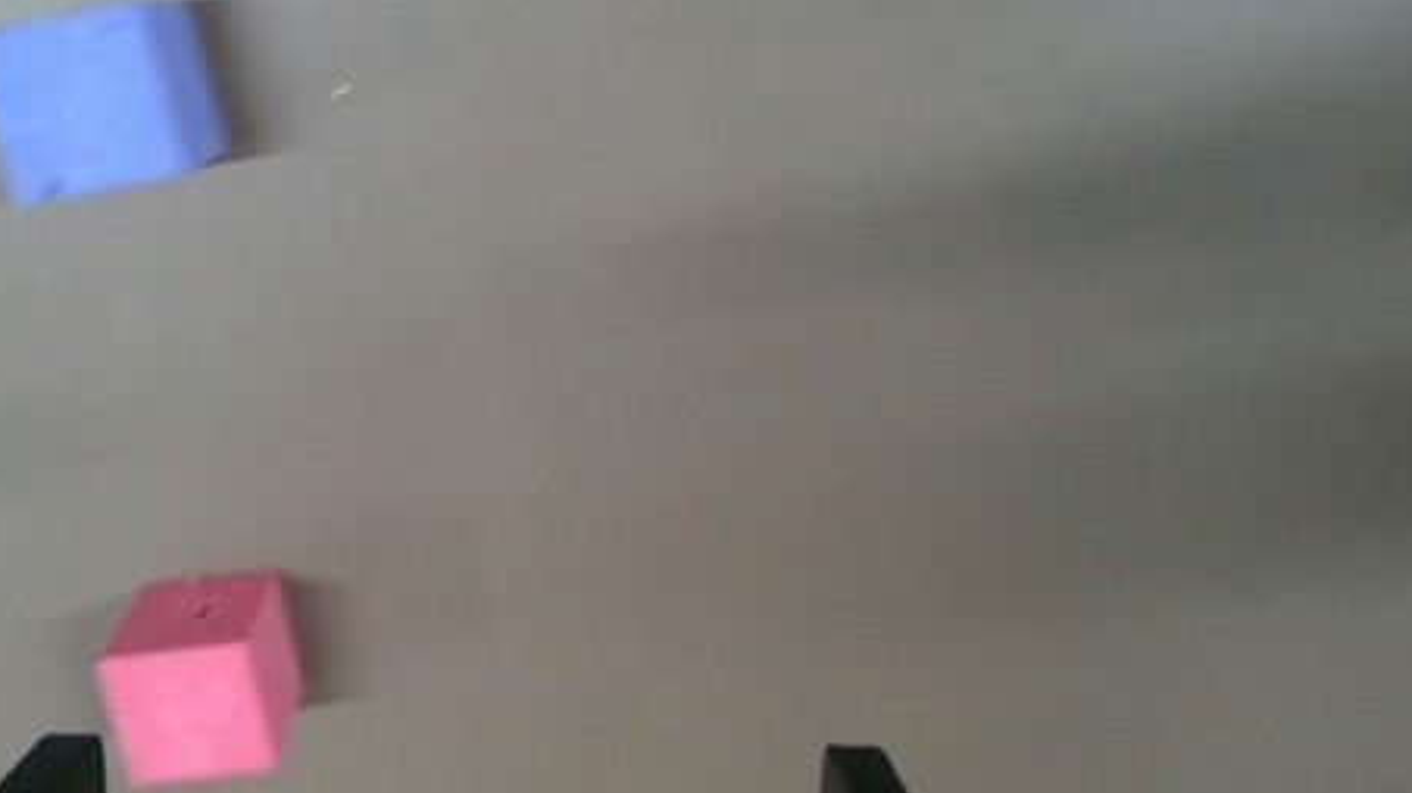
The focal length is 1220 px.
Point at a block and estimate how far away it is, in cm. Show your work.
Pixel: (201, 669)
Edge pixels: (185, 578), (213, 776)
Size in pixels = sqrt((213 - 185)^2 + (776 - 578)^2) = 200 px
True size ≈ 8.3 cm
Depth = focal length * true size / size in pixels = 1220 * 8.3 / 200 = 50.6 cm
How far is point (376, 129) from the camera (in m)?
0.466
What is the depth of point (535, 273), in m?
0.484
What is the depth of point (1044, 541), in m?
0.524
